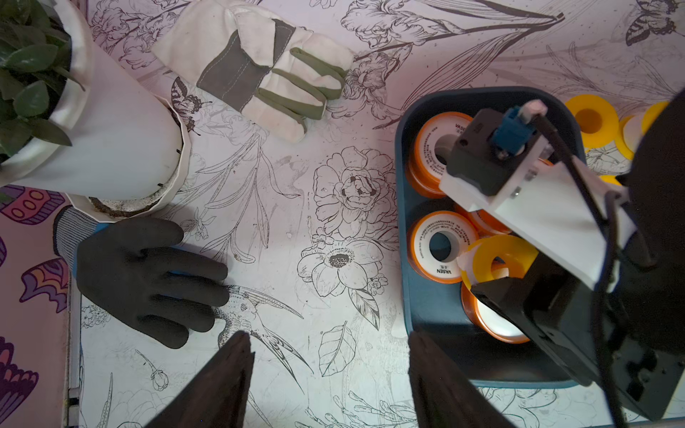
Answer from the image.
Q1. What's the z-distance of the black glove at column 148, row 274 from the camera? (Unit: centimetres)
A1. Roughly 27.0 centimetres.

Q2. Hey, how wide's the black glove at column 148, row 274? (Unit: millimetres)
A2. 117 millimetres or so.

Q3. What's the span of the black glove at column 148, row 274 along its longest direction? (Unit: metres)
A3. 0.176 metres or so.

